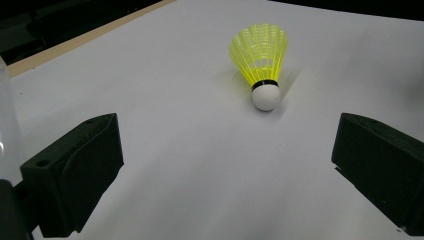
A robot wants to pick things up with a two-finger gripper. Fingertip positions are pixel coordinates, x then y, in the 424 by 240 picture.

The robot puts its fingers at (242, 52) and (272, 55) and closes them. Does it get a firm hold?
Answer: No

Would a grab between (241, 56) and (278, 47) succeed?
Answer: No

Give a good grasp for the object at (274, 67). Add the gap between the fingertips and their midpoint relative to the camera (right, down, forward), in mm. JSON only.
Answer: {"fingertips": [[220, 51], [295, 56]], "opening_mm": 81, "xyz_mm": [49, -72, 236]}

